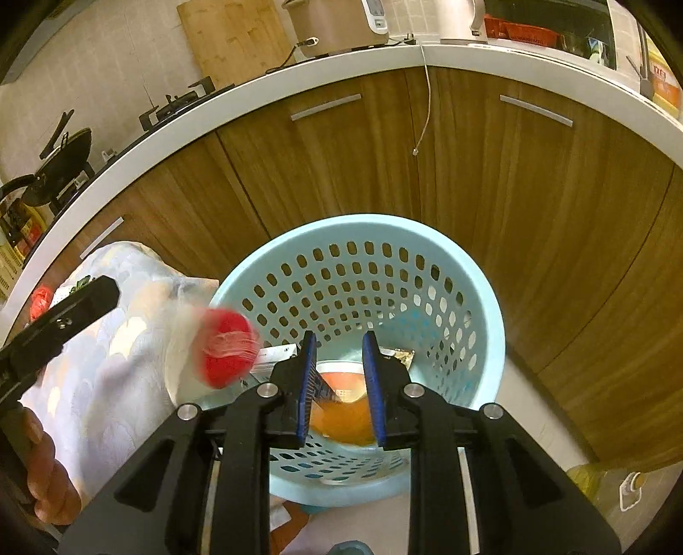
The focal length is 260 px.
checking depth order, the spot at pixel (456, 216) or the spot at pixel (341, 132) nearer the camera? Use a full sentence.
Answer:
When the spot at pixel (456, 216) and the spot at pixel (341, 132) are compared by distance to the camera, the closer is the spot at pixel (341, 132).
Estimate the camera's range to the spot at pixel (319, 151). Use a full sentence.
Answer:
The spot at pixel (319, 151) is at a depth of 47.2 cm.
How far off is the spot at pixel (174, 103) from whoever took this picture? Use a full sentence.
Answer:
The estimated depth of the spot at pixel (174, 103) from the camera is 45.0 cm.
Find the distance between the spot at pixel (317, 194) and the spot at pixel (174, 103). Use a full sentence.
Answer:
The vector from the spot at pixel (317, 194) to the spot at pixel (174, 103) has a length of 45.9 cm.
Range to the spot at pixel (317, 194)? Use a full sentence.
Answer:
The z-distance from the camera to the spot at pixel (317, 194) is 53.6 cm.
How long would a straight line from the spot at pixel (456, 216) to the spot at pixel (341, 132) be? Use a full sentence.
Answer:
The distance of the spot at pixel (456, 216) from the spot at pixel (341, 132) is about 38.2 cm.
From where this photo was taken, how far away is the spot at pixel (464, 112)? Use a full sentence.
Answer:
From the viewpoint of this photo, the spot at pixel (464, 112) is 41.5 cm away.
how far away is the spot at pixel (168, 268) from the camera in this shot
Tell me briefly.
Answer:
The depth of the spot at pixel (168, 268) is 27.9 cm.
